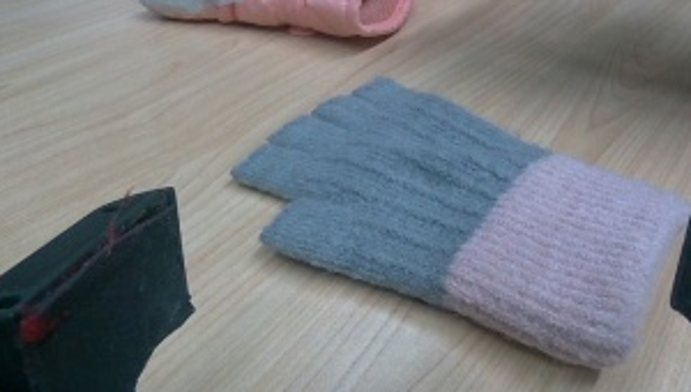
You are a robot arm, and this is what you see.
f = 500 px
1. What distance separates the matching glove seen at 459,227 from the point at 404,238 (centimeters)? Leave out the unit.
1.9
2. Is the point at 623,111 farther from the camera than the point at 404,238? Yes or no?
Yes.
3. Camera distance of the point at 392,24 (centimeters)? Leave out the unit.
31.0
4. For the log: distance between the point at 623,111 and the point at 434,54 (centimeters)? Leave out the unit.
11.1
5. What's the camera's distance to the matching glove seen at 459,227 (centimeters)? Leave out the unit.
16.2
